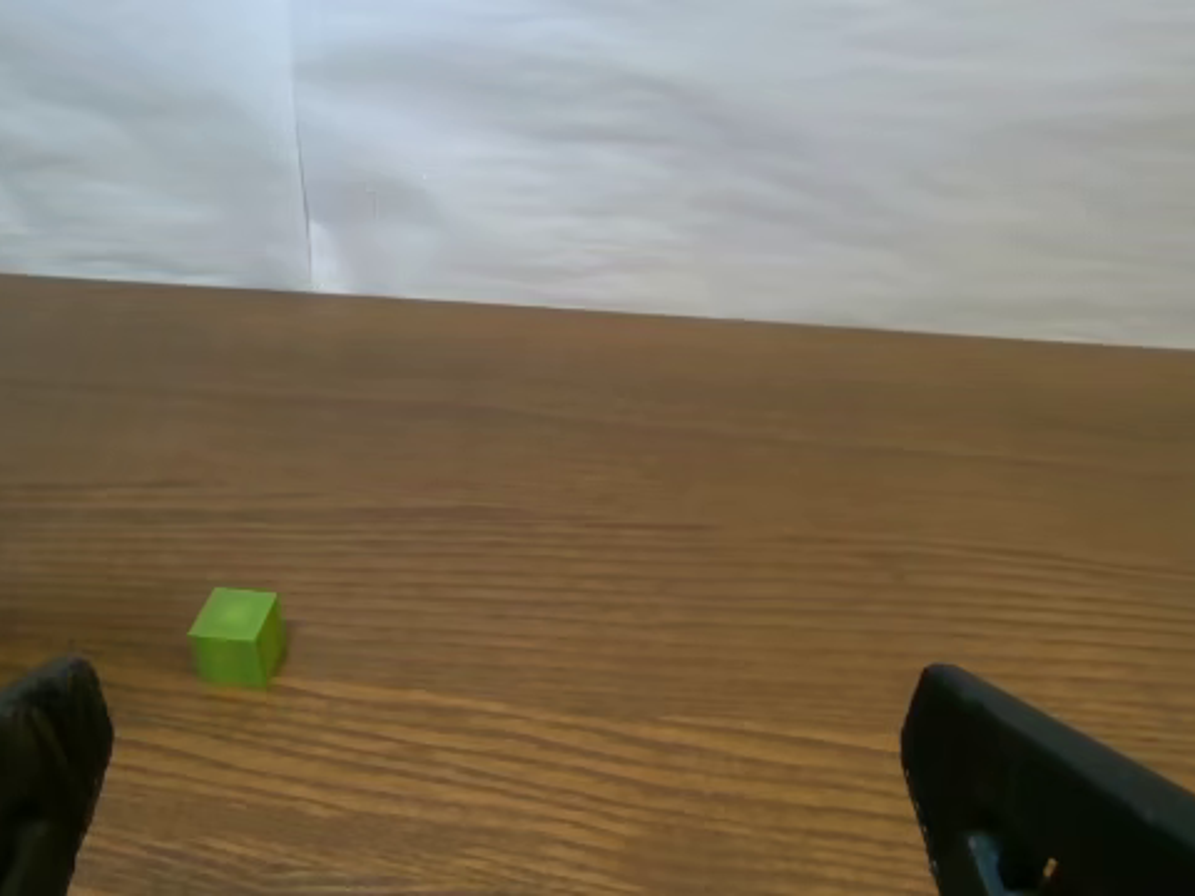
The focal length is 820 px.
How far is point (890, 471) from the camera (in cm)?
45.3
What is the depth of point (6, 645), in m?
0.334
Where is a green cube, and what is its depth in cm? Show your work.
Location: (237, 633)
Edges: (190, 637), (282, 637)
Apparent size = 282 - 190 = 92 px
Actual size: about 3.4 cm
Depth = focal length * actual size / apparent size = 820 * 3.4 / 92 = 30.3 cm
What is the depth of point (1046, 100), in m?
0.526
